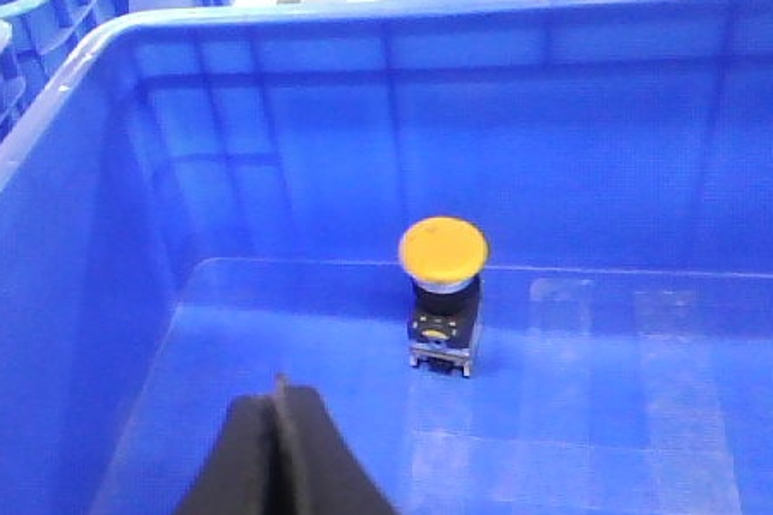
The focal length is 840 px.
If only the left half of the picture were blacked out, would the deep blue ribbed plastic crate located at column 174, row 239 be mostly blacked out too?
Yes
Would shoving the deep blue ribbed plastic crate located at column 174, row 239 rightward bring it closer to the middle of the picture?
Yes
